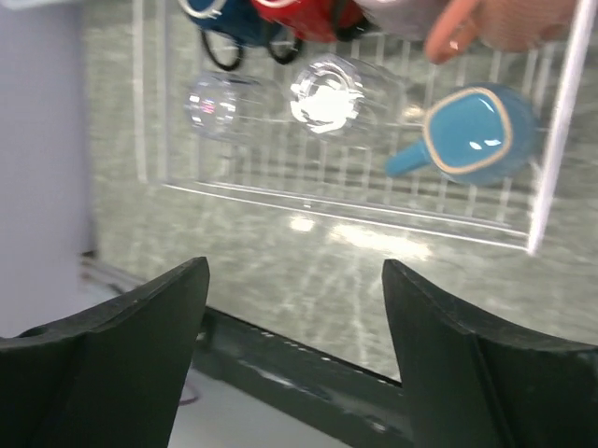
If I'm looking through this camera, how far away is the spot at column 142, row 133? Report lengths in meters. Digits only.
0.629

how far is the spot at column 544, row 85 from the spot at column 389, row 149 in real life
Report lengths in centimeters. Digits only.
15.4

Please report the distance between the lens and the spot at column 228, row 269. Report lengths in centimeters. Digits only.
57.3

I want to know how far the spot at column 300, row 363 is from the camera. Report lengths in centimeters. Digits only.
52.3

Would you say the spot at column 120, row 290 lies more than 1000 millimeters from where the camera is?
No

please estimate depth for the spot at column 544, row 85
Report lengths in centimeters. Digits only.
32.7

